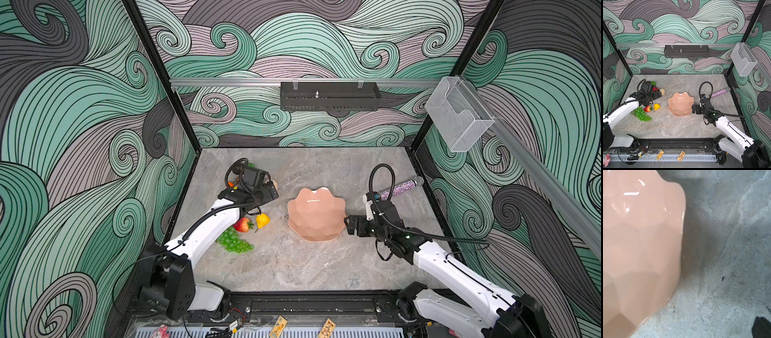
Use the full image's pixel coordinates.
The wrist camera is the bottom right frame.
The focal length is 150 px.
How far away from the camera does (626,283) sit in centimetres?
22.1

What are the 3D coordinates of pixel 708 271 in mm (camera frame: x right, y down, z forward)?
(28, 21, 213)

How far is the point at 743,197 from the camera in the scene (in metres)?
0.22

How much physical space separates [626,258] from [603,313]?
2.96 inches

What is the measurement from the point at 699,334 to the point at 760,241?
133 mm

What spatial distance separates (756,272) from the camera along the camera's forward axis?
7.91 inches

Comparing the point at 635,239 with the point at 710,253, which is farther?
the point at 635,239

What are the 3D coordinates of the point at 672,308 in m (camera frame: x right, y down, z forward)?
(-0.020, 0.066, 0.214)

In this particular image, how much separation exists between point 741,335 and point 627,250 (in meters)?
0.19

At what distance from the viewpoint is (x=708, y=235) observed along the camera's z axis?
221 millimetres

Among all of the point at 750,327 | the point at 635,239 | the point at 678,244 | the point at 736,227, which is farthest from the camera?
the point at 635,239

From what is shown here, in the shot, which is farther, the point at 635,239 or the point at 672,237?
the point at 635,239

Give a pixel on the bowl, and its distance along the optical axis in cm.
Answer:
[605, 221], 24.9 cm

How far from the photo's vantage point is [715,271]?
21.1cm

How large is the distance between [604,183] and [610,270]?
0.427 ft

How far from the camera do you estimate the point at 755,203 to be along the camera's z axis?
8.47 inches

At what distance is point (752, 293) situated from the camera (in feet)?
0.65

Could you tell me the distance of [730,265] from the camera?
8.20 inches
